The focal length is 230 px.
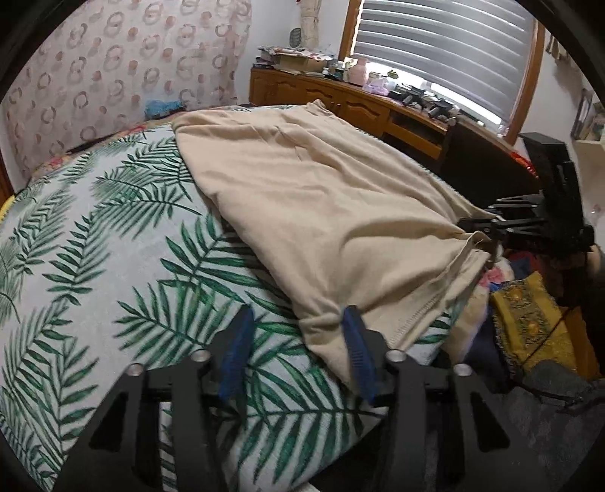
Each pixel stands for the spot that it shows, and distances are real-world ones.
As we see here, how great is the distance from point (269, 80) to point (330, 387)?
2.19 m

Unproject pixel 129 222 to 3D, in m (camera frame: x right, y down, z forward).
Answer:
(-0.150, -0.025, 0.164)

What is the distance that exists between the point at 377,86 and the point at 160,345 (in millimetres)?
1658

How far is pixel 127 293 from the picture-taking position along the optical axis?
12.3 centimetres

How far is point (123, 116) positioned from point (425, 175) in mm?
2117

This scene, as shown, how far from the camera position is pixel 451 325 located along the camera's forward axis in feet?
0.49

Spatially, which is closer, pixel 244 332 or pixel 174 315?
pixel 244 332

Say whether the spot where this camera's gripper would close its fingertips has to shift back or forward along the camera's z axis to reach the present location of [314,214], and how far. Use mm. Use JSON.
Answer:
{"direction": "forward", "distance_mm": 35}

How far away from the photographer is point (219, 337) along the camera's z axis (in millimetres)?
91

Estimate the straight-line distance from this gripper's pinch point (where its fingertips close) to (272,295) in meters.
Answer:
0.02

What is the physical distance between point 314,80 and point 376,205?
5.369 feet

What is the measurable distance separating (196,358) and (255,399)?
4.7cm

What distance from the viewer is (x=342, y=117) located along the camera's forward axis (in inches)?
51.64

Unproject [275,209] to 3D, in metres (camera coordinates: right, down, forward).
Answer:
(-0.017, -0.030, 0.163)

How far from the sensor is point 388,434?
0.157 ft

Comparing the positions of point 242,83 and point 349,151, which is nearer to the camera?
point 349,151

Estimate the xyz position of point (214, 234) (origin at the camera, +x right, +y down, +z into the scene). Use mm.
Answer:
(-65, -13, 169)

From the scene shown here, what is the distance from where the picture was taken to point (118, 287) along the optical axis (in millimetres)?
124

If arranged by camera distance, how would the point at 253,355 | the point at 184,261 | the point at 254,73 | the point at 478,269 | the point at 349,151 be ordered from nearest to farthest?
the point at 253,355 → the point at 184,261 → the point at 478,269 → the point at 349,151 → the point at 254,73

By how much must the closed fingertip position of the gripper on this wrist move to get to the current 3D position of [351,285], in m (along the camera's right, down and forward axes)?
(0.030, -0.015, 0.004)

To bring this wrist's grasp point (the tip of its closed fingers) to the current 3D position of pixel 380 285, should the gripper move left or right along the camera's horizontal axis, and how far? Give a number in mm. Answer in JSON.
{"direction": "right", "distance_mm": 49}

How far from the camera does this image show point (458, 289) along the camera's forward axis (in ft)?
0.52

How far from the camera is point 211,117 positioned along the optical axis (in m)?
0.27

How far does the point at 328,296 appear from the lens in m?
0.13

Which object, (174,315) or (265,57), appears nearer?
(174,315)

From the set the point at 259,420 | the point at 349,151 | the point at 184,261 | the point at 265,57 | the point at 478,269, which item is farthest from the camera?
the point at 265,57

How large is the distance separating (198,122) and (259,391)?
32.0 cm
